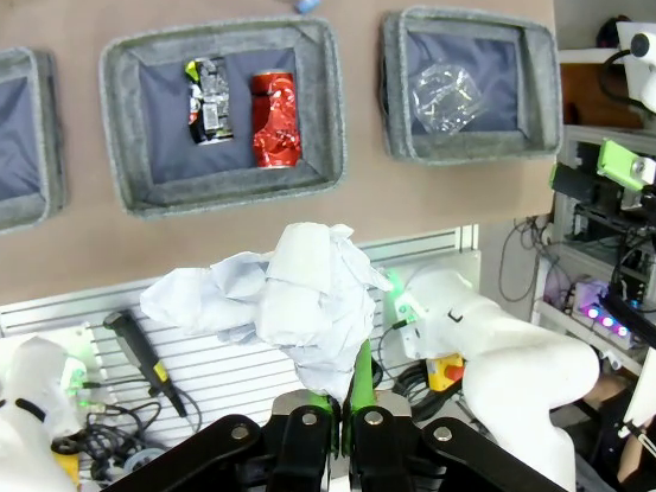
### How far off is point [498, 25] from whoever took this picture? (Unit: m)
0.597 m

### Give the range difference of point [545, 172] relative to point [50, 478]. (Unit: m)
0.298 m

### Let me know the depth of point [72, 264]. (Unit: m)
0.543 m

### If you stretched a string from point [50, 478] straight to point [545, 172], how long would it be? (Unit: m)
0.959 m

### Point [207, 462] is less than 0.2 m from camera, true? Write 1 for yes and 0 for no.
1

